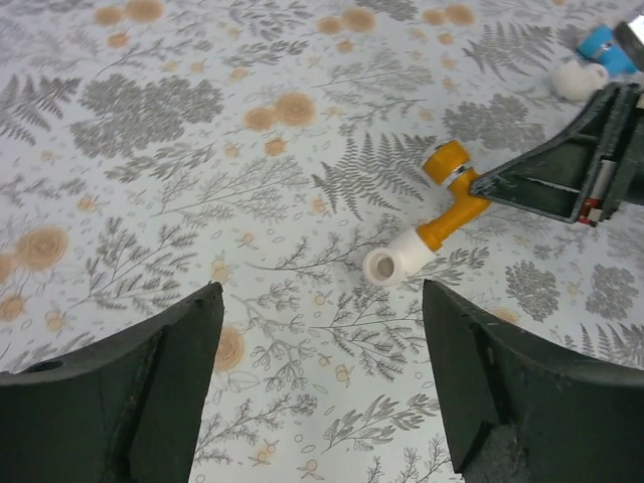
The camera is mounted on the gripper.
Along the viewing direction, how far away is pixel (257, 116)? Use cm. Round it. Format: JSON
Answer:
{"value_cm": 43}
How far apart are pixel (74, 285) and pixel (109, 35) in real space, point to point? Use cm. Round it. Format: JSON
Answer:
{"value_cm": 29}
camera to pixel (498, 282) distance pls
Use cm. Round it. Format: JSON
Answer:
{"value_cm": 40}
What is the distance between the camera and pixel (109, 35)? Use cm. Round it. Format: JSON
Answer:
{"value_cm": 44}
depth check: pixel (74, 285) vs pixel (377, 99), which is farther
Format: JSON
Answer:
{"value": "pixel (377, 99)"}
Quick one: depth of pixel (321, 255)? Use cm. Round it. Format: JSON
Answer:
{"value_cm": 38}
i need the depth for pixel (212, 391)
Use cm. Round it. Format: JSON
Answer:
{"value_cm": 32}
